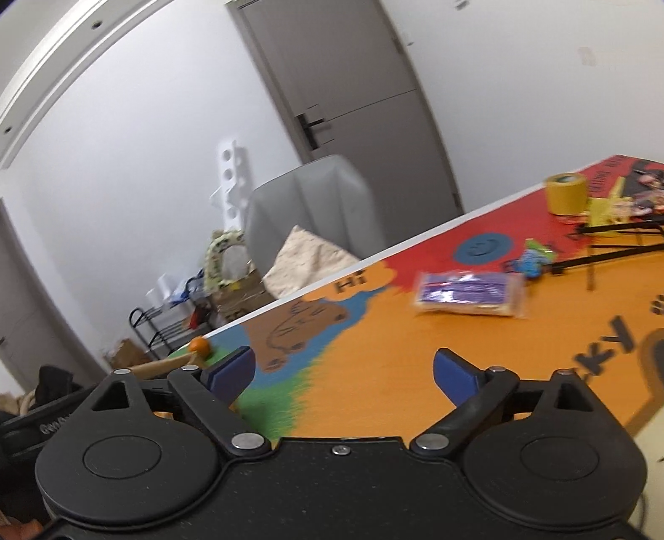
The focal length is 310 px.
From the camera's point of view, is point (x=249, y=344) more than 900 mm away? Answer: Nope.
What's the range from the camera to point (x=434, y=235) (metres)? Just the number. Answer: 0.543
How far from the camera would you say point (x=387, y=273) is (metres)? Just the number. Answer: 0.495
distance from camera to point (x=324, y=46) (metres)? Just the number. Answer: 1.545
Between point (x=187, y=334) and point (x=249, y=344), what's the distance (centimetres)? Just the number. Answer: 192.4
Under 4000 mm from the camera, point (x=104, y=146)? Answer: Yep.
